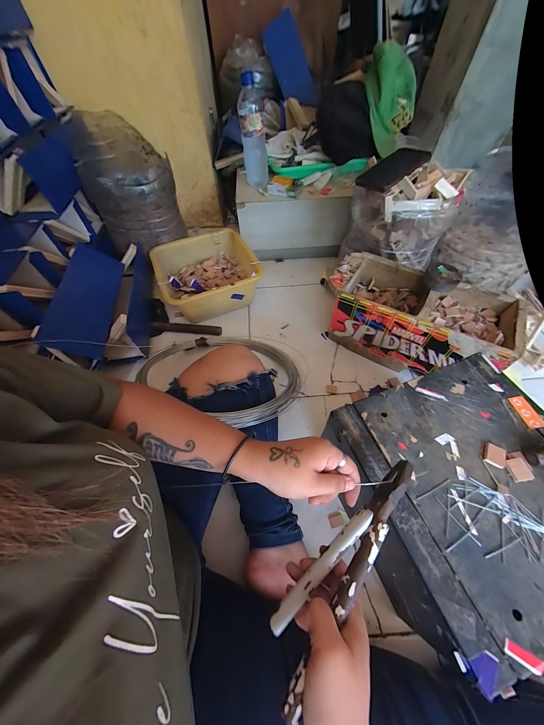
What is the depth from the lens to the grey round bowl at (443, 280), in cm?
47.3
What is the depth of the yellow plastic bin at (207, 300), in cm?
74.2
